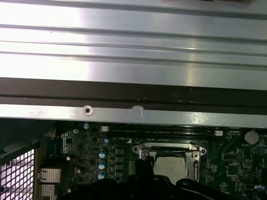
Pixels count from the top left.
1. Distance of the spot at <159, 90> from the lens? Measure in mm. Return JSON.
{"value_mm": 77}
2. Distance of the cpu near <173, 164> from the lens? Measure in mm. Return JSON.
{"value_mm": 222}
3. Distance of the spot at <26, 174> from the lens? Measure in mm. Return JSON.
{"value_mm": 172}
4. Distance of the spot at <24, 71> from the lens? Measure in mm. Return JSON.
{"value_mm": 236}
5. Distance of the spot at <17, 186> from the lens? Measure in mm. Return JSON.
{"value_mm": 159}
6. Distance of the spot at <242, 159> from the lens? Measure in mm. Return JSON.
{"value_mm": 234}
